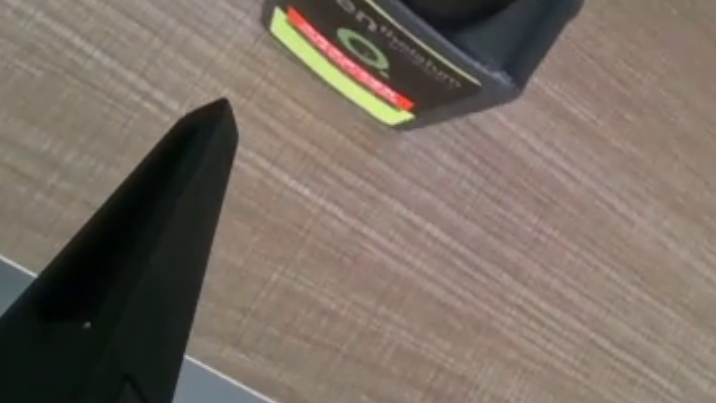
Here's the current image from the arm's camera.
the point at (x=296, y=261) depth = 9 in
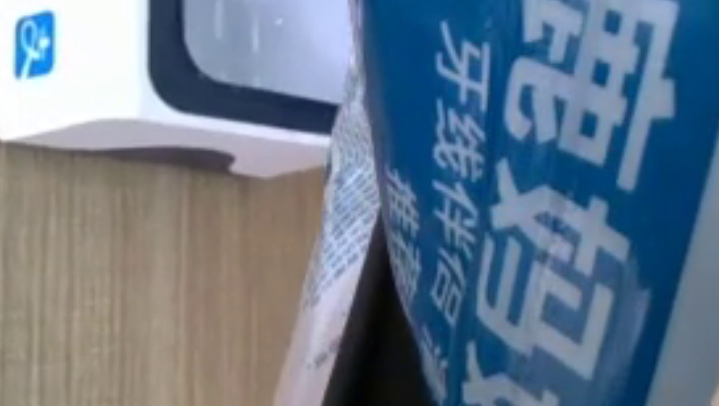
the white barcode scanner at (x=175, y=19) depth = 10 in
